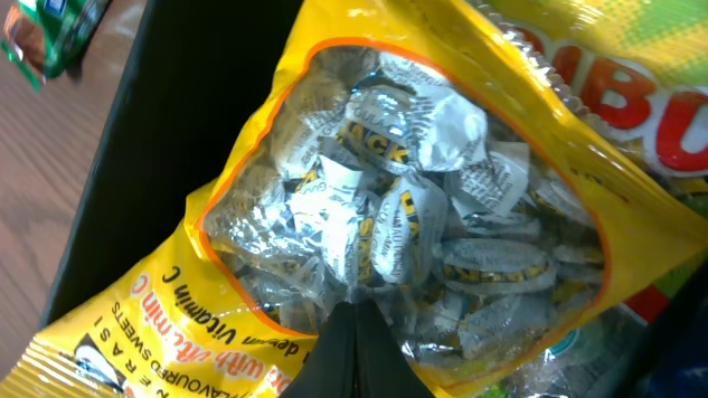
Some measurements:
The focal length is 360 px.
Checking: how far is the spot at pixel (29, 285) from the spot at pixel (485, 356)? Answer in meters. Leave out the unit.
=> 0.287
Is the spot at pixel (50, 176) nearer the camera than the spot at pixel (485, 356) is?
=> No
Tell me if the spot at pixel (29, 285) is nearer to the camera than 0.5 m.
=> Yes
